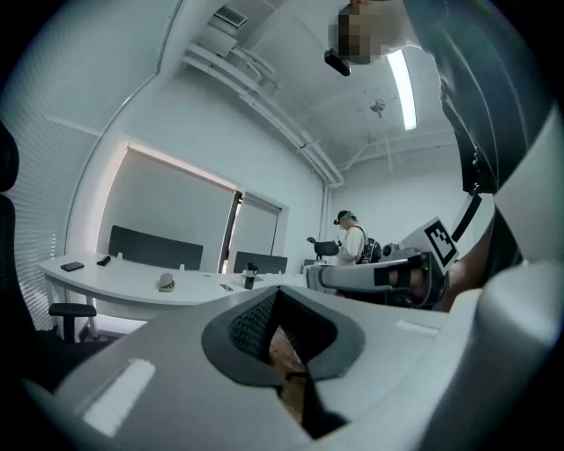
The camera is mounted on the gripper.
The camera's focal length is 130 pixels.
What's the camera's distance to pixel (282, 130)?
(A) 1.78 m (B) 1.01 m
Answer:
(A) 1.78 m
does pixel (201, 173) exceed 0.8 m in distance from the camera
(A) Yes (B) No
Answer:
(A) Yes
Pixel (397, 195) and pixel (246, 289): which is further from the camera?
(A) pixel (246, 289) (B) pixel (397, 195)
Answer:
(B) pixel (397, 195)
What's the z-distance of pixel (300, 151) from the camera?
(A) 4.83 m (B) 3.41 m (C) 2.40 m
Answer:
(C) 2.40 m
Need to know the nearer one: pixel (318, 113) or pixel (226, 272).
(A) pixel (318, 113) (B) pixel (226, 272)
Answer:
(B) pixel (226, 272)
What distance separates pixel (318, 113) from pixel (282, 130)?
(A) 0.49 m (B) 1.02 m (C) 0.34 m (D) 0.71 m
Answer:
(B) 1.02 m
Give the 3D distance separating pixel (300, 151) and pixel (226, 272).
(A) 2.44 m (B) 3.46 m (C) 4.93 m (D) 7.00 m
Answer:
(A) 2.44 m
